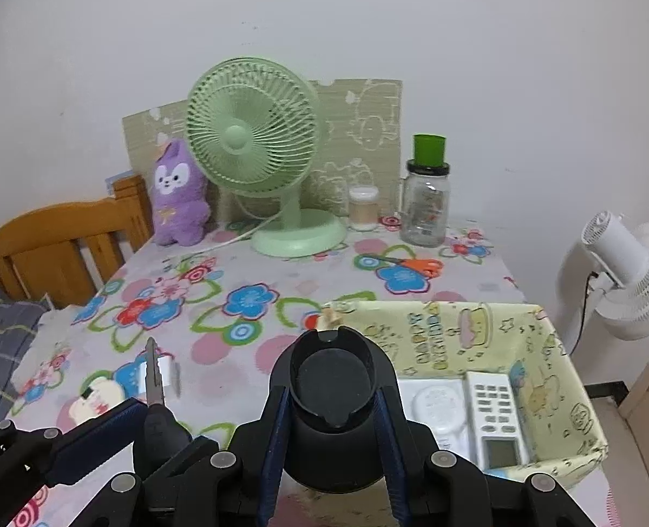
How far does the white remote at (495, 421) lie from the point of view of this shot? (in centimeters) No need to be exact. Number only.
23
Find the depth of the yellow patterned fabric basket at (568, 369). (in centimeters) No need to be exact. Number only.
19
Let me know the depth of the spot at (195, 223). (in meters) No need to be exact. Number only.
0.61
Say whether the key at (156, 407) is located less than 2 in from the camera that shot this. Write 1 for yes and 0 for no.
0
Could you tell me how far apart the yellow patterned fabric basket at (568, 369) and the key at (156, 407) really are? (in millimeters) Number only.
261
